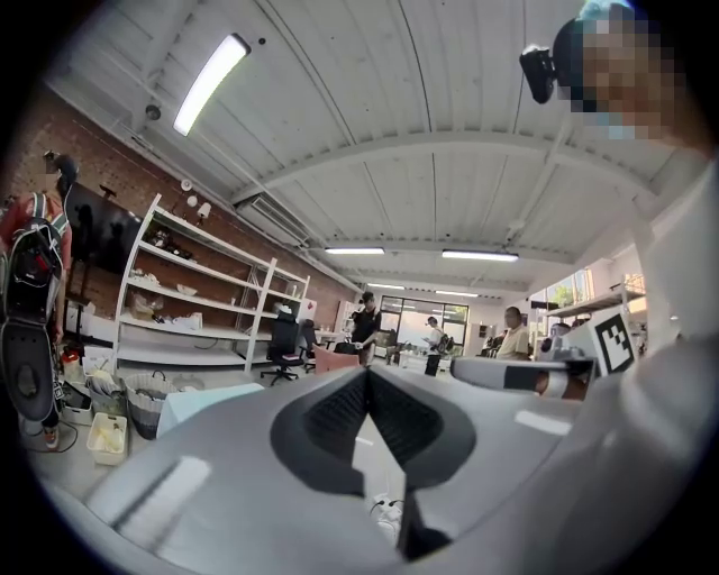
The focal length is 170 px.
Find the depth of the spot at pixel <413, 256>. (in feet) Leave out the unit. 11.9
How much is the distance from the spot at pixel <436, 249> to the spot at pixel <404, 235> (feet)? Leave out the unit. 1.9
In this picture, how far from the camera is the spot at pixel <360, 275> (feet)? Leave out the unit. 17.3
